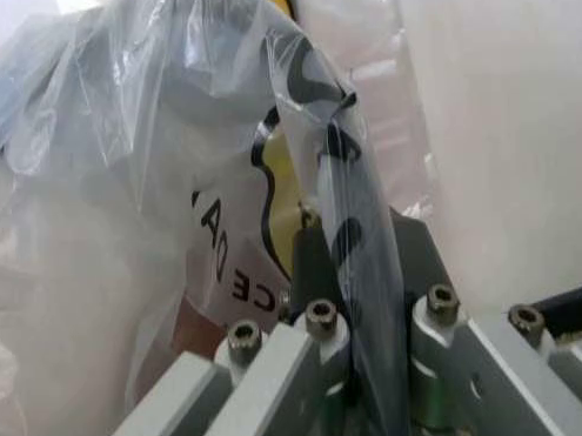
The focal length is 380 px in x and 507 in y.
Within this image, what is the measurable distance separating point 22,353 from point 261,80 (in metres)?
0.134

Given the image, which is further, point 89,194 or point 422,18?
point 422,18

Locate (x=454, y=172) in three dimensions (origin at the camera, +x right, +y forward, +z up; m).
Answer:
(0.184, 0.416, 0.039)

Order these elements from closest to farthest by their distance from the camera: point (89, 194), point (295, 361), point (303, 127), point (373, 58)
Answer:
point (295, 361), point (303, 127), point (89, 194), point (373, 58)

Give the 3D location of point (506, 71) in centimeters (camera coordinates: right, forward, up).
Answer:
(21.8, 37.0, 11.1)

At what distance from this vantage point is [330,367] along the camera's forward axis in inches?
3.37

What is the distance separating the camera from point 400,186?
15.18 inches

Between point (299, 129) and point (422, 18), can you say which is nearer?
point (299, 129)

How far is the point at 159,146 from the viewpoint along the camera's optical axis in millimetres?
141

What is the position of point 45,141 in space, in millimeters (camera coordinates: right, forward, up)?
(-91, 144, 21)

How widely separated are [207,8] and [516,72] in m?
0.358

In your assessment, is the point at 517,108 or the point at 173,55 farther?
the point at 517,108

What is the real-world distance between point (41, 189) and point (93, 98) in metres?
0.034

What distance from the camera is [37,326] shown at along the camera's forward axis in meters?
0.161

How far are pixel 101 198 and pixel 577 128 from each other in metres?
0.441

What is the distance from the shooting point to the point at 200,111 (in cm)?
13.4

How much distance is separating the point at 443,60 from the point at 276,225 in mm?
299

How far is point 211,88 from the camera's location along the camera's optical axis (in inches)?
5.10

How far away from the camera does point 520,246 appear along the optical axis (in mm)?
435

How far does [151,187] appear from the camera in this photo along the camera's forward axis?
0.146 metres

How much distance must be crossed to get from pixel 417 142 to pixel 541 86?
5.08 inches

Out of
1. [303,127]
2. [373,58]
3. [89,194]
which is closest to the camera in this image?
[303,127]

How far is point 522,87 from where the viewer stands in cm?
37.2
